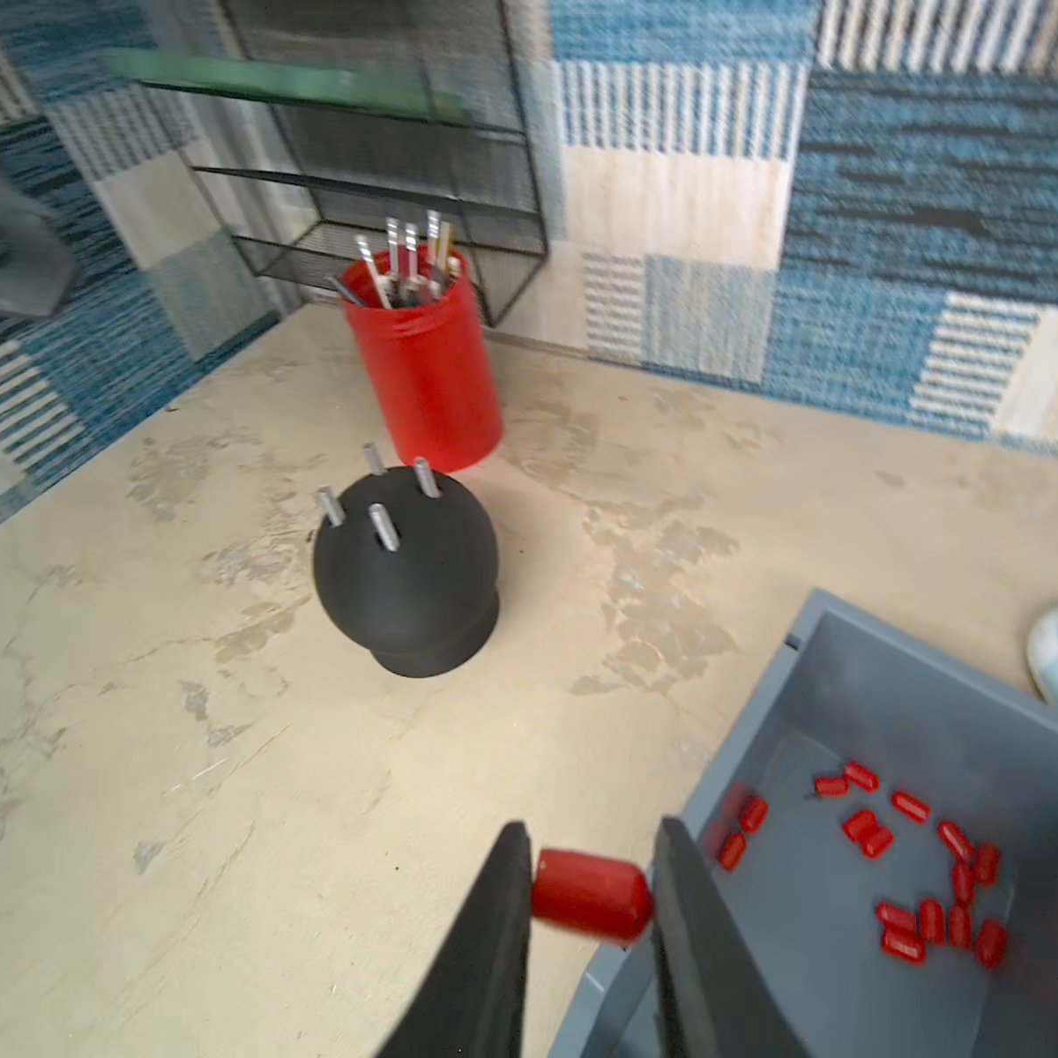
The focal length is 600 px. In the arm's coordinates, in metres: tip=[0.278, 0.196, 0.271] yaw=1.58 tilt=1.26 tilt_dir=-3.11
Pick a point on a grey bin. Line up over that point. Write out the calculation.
Grey bin: at (860, 692)
Going straight down, the gripper lands at: (599, 869)
Error right in the image ≈ 0.126 m
Error up in the image ≈ 0.136 m
Image right, in the arm's axes = (cos(yaw), sin(yaw)) = (cos(1.58), sin(1.58)) = (-0.009, 1.000)
Image up, in the arm's axes = (-sin(yaw), cos(yaw)) = (-1.000, -0.009)
Move = error right × image right + error up × image up = 0.126 × (-0.009, 1.000) + 0.136 × (-1.000, -0.009) = (-0.137, 0.125) m
Goal = tip + move = (0.278, 0.196) + (-0.137, 0.125) = (0.141, 0.321) m
Distance to move = √((-0.137)² + 0.125²) = 0.185 m
Lined up already (within 0.02 m)? 0.185 ≥ 0.02, so no
